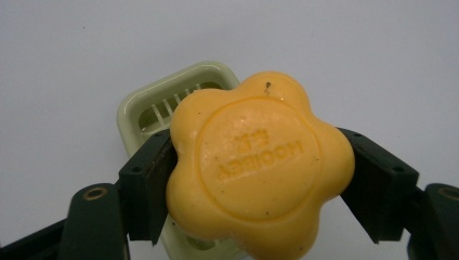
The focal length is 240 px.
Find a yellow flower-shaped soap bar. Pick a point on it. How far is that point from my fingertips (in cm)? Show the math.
Where the fingertips would meet: pixel (249, 145), depth ≈ 11.4 cm
Yellow flower-shaped soap bar: pixel (265, 165), depth ≈ 6.7 cm
Forward = object depth - fingertip depth = 6.7 - 11.4 = -4.7 cm
Right of the fingertips ≈ 0.1 cm
Down from the fingertips ≈ 0.3 cm
Total distance = √(forward² + right² + down²) = √((-4.7)² + 0.1² + 0.3²) = 4.7 cm
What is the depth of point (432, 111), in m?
0.187
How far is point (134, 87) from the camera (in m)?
0.197
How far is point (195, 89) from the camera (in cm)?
17.4
